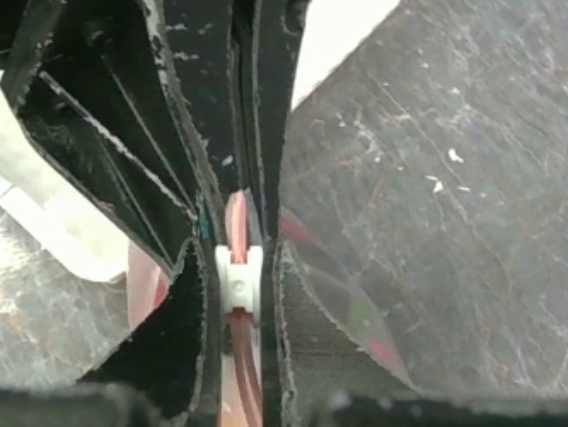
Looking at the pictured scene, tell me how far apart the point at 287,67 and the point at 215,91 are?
20 mm

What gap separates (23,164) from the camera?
1.370 feet

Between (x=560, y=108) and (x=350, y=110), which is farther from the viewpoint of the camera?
(x=560, y=108)

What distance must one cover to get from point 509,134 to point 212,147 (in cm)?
38.5

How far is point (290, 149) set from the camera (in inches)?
18.07

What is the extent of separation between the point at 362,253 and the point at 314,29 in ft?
0.49

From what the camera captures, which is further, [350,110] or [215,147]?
[350,110]

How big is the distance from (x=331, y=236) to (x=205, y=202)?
0.986 feet

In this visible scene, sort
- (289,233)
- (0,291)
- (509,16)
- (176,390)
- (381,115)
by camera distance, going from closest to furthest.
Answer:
(176,390) < (0,291) < (289,233) < (381,115) < (509,16)

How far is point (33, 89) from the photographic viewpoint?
0.17 m

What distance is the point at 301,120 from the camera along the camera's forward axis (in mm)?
466

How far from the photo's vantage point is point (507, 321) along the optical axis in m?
0.46

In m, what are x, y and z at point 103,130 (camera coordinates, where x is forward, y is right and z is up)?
(0.166, -0.041, 0.019)

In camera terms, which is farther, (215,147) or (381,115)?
(381,115)

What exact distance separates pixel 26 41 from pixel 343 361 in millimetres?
109

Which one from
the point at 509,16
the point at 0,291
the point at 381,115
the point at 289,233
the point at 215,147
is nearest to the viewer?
the point at 215,147

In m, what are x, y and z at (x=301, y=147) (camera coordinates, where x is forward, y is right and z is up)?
(0.461, 0.010, 0.042)

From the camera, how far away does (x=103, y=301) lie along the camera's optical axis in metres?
0.41

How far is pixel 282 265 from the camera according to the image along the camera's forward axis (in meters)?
0.13

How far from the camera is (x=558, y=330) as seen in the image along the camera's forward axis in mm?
463

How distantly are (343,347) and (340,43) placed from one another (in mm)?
390

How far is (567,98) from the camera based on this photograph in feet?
1.67

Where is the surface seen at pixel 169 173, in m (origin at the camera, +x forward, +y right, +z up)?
(0.163, -0.025, 0.009)
